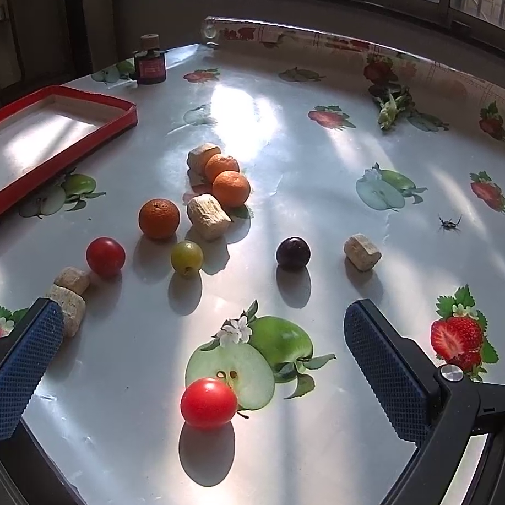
Planning a pinch grasp: is the green grape seen at x=186, y=257 narrower than the 1 cm finger gap?
Nope
Depth-wise, which is further back, the empty red-rimmed tray seen at x=39, y=177 or the dark plum seen at x=293, y=253?
The empty red-rimmed tray sits farther back.
How wide should I open the fingers to get around the dark plum seen at x=293, y=253? [cm]
The dark plum seen at x=293, y=253: about 2.7 cm.
